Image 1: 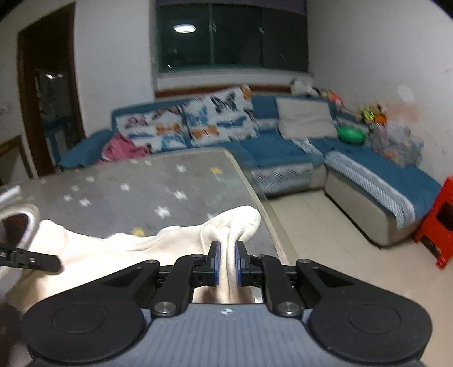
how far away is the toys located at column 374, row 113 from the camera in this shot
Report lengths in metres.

Around 1.51 meters.

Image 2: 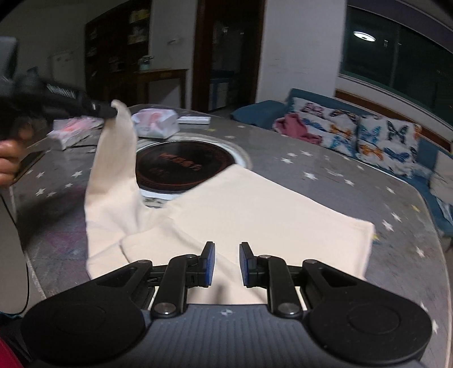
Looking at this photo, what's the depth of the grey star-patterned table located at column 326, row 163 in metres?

Around 0.48 meters.

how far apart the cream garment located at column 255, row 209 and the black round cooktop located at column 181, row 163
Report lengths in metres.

Around 0.20 meters.

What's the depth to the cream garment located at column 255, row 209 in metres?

Around 0.31 meters.

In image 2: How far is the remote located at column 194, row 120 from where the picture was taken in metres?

Around 0.63 meters.

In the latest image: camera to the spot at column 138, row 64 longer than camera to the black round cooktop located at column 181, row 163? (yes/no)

Yes.

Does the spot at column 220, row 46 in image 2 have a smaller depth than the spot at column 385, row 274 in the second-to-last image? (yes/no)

No.

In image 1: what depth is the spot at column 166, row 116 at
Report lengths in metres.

Around 1.64 meters.

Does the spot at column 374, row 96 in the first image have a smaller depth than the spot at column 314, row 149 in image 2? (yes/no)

No.

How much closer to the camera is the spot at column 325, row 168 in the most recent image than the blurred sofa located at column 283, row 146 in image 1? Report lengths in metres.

1.12 meters.

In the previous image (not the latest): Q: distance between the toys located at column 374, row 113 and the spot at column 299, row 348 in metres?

Around 2.17 meters.

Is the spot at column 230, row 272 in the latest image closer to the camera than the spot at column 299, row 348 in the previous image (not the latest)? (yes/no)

No.

